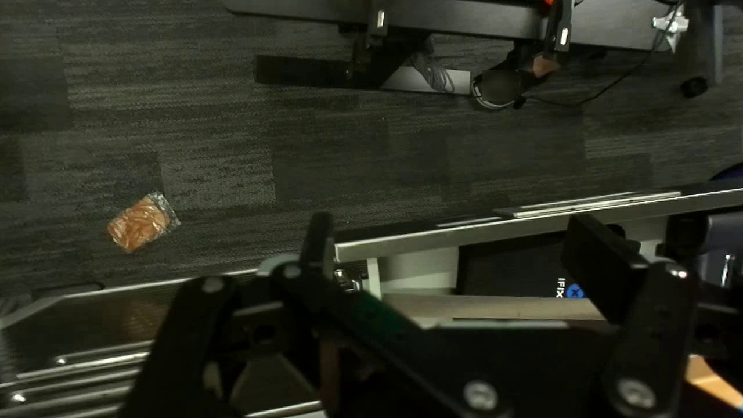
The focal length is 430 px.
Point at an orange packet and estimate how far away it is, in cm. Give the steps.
Pixel: (139, 223)
Opposite edges: (113, 240), (170, 206)
Span in pixels = √((170 - 113)² + (240 - 206)²) = 66 px
True span ≈ 18.8 cm
Depth = focal length × true span / span in pixels = 430 × 18.8 / 66 = 122.5 cm
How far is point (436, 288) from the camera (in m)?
0.472
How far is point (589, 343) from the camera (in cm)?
9.1
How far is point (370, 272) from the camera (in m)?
0.411
